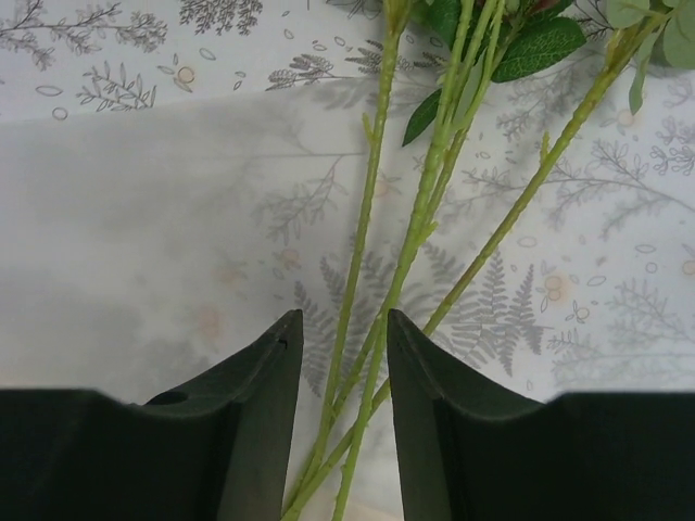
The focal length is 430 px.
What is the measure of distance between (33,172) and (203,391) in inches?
7.40

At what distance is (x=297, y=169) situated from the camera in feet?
0.69

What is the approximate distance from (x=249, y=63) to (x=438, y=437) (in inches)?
7.74

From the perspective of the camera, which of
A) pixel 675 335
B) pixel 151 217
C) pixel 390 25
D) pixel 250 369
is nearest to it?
pixel 250 369

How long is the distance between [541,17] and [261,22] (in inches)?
4.92

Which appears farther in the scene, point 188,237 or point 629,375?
point 629,375

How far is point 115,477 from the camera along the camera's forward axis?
3.7 centimetres

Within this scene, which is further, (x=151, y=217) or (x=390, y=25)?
(x=151, y=217)

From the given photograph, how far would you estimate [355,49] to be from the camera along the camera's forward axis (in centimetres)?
20.7

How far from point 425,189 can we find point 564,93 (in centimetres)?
9.8

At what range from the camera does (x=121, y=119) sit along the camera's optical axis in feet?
0.66

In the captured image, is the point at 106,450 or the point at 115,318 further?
the point at 115,318

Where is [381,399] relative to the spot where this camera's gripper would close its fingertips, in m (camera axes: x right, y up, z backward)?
(0.018, -0.046, -0.056)

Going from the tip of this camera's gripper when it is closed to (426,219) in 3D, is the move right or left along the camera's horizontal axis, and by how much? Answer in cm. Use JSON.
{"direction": "right", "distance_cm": 3.8}

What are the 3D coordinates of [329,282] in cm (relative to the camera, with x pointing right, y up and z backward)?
(-0.9, -0.9, -21.7)

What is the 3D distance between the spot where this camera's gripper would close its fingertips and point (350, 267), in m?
0.07

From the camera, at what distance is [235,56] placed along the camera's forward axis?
20.3cm

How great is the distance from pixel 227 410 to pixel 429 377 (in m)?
0.04

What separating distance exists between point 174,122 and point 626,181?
0.23 m

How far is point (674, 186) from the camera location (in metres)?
0.23

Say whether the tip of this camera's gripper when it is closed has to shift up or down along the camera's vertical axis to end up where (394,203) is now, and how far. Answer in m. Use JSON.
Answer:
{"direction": "up", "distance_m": 0.050}

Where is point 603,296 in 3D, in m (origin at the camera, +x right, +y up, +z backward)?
(0.138, -0.017, -0.229)

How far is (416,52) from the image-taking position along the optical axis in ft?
0.69

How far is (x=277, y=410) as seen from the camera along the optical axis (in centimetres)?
9.5

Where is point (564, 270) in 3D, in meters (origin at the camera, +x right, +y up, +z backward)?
(0.115, -0.003, -0.226)

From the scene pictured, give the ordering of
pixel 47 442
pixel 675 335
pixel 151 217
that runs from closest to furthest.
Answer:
1. pixel 47 442
2. pixel 151 217
3. pixel 675 335

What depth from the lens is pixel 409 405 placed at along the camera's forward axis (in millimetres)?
92
